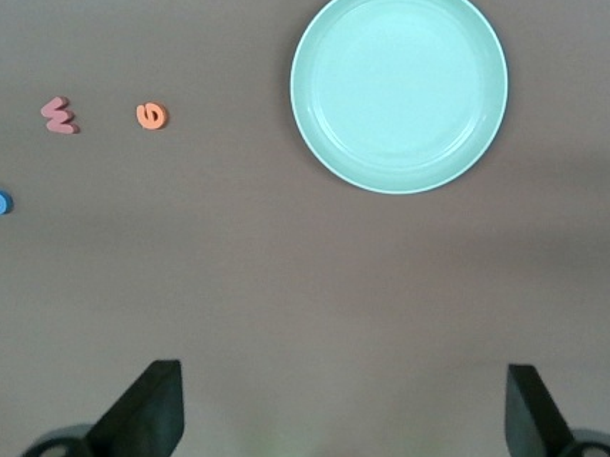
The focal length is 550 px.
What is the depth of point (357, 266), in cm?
58.0
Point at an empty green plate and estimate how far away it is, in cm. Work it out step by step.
Pixel: (399, 86)
Opposite edges: (290, 86), (508, 86)
Size in pixels = 508 − 290 = 218 px
True size ≈ 19.9 cm
Depth = focal length × true size / size in pixels = 550 × 19.9 / 218 = 50.2 cm
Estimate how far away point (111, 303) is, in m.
0.590
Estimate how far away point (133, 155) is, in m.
0.544
